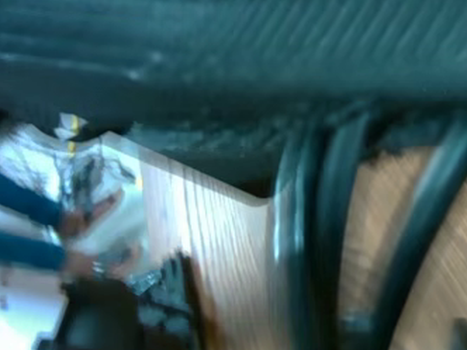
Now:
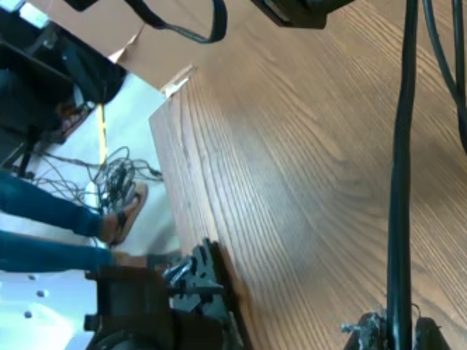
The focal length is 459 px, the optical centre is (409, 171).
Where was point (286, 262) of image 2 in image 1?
[258, 286]
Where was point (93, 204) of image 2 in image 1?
[55, 198]
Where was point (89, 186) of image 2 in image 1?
[53, 179]
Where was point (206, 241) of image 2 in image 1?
[178, 254]
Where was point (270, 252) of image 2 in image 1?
[243, 272]
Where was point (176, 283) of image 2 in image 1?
[142, 294]
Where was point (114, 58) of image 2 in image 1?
hidden
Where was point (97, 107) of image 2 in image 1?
hidden
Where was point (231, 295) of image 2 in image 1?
[197, 313]
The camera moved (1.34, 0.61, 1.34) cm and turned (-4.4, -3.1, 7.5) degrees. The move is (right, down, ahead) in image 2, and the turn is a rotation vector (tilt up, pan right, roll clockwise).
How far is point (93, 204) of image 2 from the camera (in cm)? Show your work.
Same point in image 1: (55, 198)
Lens distortion: too large to triangulate
Estimated depth ≈ 261.6 cm
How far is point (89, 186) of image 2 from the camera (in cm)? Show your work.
Same point in image 1: (53, 179)
Lens distortion: too large to triangulate
Estimated depth ≈ 273.2 cm
